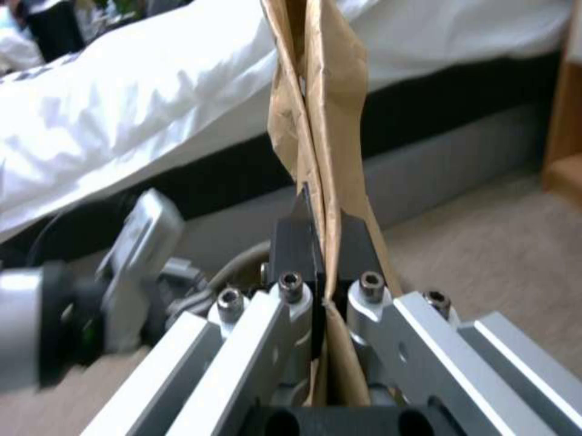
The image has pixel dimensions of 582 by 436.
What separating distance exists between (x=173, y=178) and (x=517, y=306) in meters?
0.77

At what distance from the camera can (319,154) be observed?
5.02 inches

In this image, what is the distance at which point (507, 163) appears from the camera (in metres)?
0.79

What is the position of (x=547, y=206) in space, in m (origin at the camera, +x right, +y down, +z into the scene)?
(0.614, -0.019, 0.704)

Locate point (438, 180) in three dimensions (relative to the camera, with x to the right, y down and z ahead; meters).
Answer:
(0.383, -0.072, 0.775)

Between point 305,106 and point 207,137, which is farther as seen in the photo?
point 207,137

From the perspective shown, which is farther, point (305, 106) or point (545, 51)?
point (545, 51)

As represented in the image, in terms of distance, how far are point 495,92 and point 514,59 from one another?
5.9 centimetres

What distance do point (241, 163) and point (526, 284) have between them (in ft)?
2.12

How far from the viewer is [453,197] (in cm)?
81.1

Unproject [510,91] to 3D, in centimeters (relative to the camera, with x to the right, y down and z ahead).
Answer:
(51.4, -22.3, 69.1)

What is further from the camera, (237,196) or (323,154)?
(237,196)

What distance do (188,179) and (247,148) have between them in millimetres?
158

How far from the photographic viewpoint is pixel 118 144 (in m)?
0.62

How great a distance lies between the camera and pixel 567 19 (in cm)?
58.8

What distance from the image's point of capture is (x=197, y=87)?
0.59 meters

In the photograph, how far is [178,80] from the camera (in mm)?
598

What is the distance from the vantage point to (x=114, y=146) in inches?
24.35

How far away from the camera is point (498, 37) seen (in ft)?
1.95

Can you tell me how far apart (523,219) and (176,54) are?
2.771 ft

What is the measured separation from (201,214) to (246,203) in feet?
0.40
